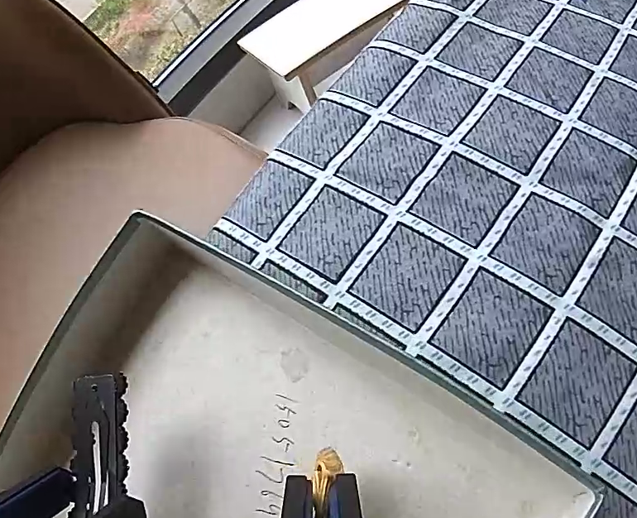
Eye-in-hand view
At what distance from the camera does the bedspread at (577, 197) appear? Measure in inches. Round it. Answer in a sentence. From the lens, the bedspread at (577, 197) is about 8 inches away.
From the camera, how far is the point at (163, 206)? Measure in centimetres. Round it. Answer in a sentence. From the lens, the point at (163, 206) is about 44 centimetres away.
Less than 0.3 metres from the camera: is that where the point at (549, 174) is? Yes
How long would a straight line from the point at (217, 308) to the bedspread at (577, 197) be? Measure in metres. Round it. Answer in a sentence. A string stretched from the point at (217, 308) to the bedspread at (577, 197) would measure 0.16 metres.
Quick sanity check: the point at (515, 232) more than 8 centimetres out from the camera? Yes
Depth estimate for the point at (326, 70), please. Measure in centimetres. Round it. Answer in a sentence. Measured from the camera, the point at (326, 70) is 89 centimetres away.
